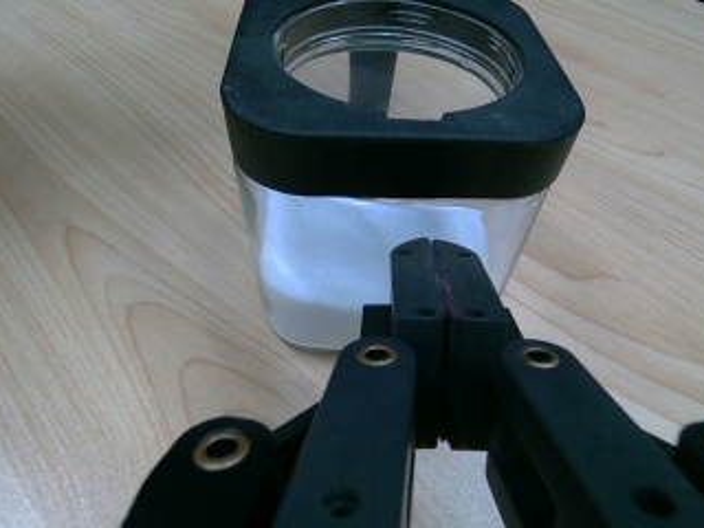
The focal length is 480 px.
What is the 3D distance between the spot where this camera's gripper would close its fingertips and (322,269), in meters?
0.029

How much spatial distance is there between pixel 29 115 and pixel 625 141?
0.280m

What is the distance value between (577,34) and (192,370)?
317 millimetres

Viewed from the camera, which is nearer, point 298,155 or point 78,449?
point 298,155

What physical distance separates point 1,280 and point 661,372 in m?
0.215

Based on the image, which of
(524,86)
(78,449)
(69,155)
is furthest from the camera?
(69,155)

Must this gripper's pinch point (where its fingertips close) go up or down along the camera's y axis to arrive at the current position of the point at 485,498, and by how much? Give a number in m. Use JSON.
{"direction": "down", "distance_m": 0.054}

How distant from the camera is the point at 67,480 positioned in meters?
0.124

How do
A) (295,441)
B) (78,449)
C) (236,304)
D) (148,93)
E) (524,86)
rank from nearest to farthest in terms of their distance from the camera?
(295,441) < (524,86) < (78,449) < (236,304) < (148,93)

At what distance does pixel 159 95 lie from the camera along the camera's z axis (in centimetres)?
23.9

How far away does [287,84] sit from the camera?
0.093 meters

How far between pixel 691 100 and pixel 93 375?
12.54 inches

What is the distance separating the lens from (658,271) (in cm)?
17.3

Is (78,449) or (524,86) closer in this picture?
(524,86)

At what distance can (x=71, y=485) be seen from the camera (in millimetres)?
123

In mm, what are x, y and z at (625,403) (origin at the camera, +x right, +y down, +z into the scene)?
(83, 42, 138)

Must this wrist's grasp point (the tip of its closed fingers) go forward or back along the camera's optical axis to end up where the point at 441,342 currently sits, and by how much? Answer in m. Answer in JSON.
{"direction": "back", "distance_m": 0.033}

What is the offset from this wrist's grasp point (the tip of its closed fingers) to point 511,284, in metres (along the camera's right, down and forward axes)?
(0.039, 0.001, 0.056)

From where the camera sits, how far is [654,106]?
9.90 inches

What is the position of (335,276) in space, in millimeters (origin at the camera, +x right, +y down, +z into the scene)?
(-4, 3, 126)

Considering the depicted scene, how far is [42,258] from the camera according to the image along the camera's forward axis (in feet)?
0.558

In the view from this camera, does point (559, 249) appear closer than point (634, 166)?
Yes

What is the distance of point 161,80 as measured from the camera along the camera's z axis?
24.8 cm

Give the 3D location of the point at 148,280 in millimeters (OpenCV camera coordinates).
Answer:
(-67, 5, 165)

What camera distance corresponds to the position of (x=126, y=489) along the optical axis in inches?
4.82

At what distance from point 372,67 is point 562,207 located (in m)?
0.104

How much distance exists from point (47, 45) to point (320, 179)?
0.832 ft
